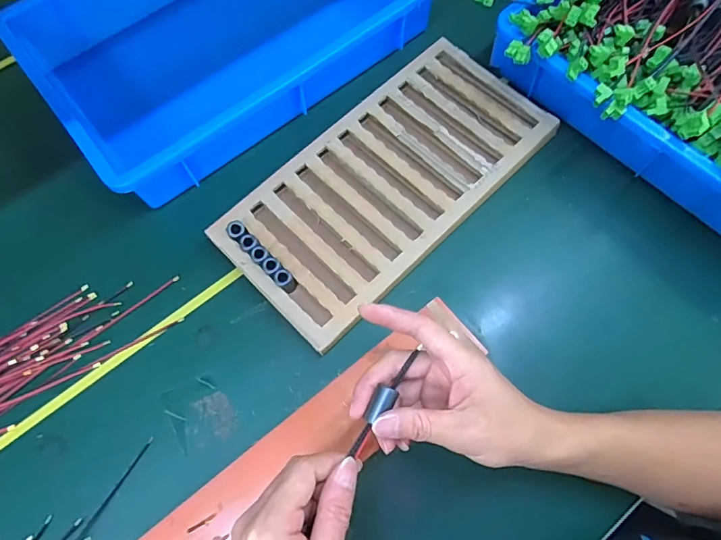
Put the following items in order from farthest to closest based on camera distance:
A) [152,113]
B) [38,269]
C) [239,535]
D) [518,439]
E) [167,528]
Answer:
[152,113], [38,269], [167,528], [518,439], [239,535]

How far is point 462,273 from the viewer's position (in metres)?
0.458

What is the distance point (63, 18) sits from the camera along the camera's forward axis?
0.535 m

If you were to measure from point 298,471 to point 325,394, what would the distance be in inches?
5.95

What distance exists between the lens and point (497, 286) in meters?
0.455

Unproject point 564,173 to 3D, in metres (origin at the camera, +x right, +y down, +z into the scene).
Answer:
(0.221, -0.105, 0.494)

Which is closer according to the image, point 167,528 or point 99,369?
point 167,528

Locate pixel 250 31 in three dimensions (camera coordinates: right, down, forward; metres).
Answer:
(-0.146, -0.316, 0.603)

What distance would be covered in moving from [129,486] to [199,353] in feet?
0.417

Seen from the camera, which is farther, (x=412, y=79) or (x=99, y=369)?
(x=412, y=79)

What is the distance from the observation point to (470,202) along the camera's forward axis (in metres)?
0.468

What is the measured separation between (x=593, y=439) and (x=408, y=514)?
0.169m

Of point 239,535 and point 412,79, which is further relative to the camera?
point 412,79

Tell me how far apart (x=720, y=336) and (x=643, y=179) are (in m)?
0.172

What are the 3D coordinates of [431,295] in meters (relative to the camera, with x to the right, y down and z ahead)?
(0.071, 0.026, 0.453)

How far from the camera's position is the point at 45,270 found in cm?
49.4

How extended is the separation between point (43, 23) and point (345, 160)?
0.388m

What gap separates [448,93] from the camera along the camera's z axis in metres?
0.516

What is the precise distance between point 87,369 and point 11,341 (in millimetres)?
84

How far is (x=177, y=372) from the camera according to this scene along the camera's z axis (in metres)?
0.438

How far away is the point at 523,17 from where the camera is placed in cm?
45.6

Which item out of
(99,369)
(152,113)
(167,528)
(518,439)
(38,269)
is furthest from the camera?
(152,113)

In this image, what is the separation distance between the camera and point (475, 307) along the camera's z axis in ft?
1.477
